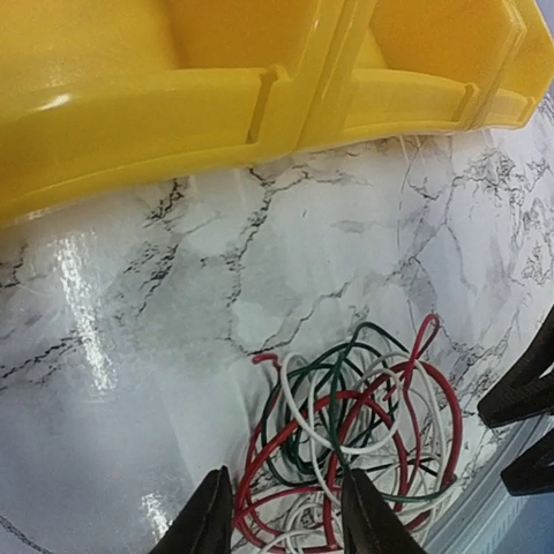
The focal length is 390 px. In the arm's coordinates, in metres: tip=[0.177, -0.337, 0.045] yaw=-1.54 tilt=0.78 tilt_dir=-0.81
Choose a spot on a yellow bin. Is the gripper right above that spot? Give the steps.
Yellow bin: at (46, 103)
Where the gripper would land: (220, 447)
Gap right in the image ≈ -0.059 m
Gap up in the image ≈ 0.086 m
Image right, in the arm's axes = (cos(yaw), sin(yaw)) = (cos(-1.54), sin(-1.54)) = (0.031, -1.000)
Image up, in the arm's axes = (-sin(yaw), cos(yaw)) = (1.000, 0.031)
Move = gap right · image right + gap up · image up = -0.059 · (0.031, -1.000) + 0.086 · (1.000, 0.031) = (0.084, 0.062) m
New position = tip + move = (0.177, -0.337) + (0.084, 0.062) = (0.261, -0.275) m
Distance to move = √(0.084² + 0.062²) = 0.104 m
Lined up (within 0.02 m)? 0.104 ≥ 0.02, so no
